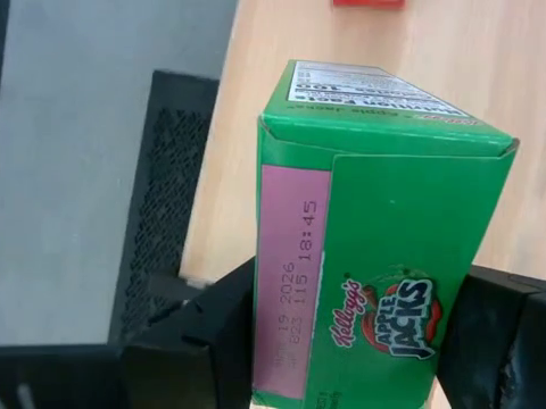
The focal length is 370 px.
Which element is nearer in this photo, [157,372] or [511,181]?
[157,372]

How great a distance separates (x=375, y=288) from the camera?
73 millimetres

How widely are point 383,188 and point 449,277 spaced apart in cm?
2.4

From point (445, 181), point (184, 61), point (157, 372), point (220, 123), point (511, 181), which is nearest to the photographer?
point (157, 372)

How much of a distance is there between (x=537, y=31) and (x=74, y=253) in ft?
4.530

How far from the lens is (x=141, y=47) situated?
1260 millimetres

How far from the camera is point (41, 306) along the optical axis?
1326 mm

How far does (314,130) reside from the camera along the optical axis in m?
0.062

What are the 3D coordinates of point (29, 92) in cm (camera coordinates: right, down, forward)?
(-86.7, -40.0, 137.2)

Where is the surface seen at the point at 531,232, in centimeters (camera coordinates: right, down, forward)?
(25.7, 2.8, 34.4)

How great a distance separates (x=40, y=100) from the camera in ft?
4.454

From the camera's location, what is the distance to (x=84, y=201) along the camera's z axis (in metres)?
1.295

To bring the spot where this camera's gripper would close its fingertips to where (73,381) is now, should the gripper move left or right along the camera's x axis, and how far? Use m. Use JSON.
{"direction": "left", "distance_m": 0.038}

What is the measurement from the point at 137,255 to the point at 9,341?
87.7cm

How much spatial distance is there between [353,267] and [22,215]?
5.162ft

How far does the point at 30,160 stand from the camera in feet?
4.467

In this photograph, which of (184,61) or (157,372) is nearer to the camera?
(157,372)

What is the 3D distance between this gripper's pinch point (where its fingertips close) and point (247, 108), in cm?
17.7

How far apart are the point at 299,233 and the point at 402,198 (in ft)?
0.066

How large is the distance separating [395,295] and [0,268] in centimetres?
165.5

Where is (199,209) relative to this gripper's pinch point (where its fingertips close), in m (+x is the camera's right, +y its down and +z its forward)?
(-0.069, -0.017, 0.153)

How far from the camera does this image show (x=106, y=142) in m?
1.281

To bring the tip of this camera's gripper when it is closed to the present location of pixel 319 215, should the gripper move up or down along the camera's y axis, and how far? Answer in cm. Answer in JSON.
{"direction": "up", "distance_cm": 1.8}

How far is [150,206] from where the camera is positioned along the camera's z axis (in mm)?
856

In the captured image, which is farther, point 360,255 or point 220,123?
point 220,123

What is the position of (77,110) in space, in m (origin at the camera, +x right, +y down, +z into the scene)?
(-0.669, -0.323, 1.315)

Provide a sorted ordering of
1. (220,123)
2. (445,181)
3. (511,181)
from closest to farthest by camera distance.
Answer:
(445,181)
(220,123)
(511,181)
